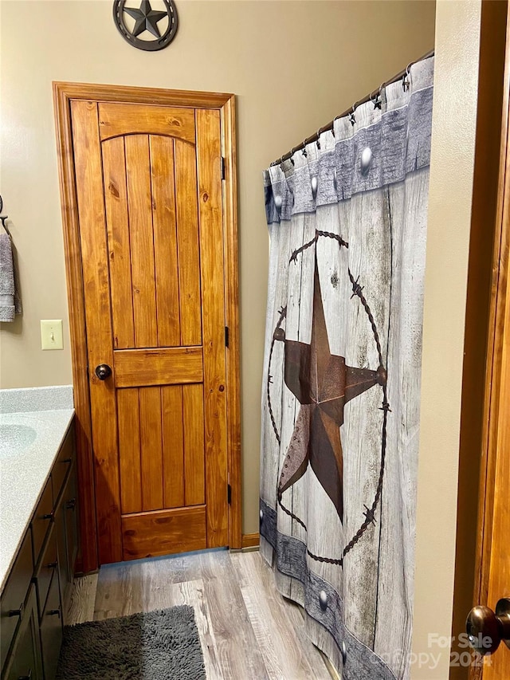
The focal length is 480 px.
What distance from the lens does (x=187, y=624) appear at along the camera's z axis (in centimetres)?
201

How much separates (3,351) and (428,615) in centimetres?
200

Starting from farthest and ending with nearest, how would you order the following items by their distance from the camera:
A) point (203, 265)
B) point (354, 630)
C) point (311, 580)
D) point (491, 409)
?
point (203, 265), point (311, 580), point (354, 630), point (491, 409)

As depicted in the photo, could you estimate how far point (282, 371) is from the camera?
7.18ft

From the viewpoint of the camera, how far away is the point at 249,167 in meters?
2.33

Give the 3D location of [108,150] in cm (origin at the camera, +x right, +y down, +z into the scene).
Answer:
(-66, -86, 218)

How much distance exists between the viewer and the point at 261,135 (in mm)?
2322

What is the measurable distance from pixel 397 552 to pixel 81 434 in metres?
1.55

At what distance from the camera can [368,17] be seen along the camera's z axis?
7.68 ft

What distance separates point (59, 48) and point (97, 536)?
2.24 m

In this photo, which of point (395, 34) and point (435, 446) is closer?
point (435, 446)

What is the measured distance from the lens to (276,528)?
2332 millimetres

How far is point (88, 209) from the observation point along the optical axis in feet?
7.16

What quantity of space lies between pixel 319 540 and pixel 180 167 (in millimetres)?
1739

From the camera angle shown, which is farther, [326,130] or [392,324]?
[326,130]

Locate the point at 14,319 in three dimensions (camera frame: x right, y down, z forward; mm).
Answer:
(-1079, -93, 2164)

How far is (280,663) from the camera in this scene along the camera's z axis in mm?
1821

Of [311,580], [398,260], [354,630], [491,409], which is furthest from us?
[311,580]

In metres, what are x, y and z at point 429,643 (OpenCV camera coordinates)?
(0.32, 0.56, 0.88)

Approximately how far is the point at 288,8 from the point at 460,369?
2.18 metres

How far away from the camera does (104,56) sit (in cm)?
210

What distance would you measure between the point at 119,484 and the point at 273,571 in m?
0.87

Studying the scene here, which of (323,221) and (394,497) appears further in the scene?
(323,221)
